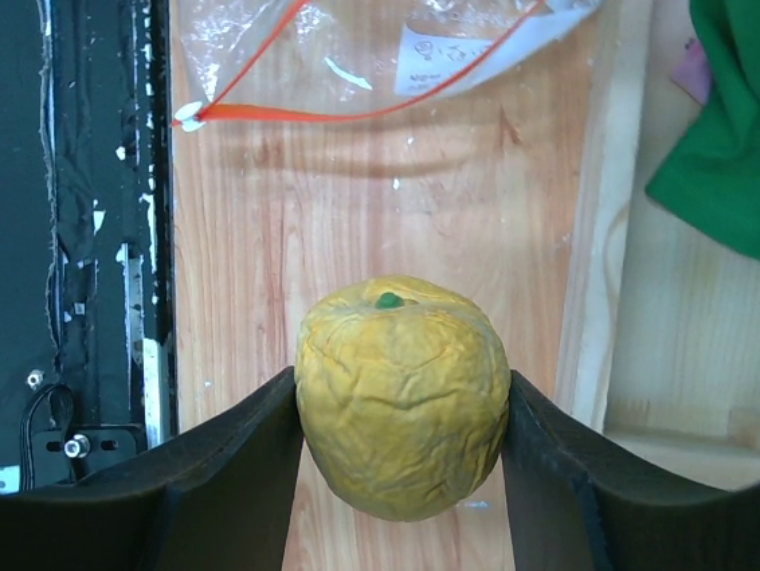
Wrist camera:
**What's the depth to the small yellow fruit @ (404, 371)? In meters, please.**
The depth is 0.112 m.

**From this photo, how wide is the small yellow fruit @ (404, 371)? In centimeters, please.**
Best guess: 5.0 cm.

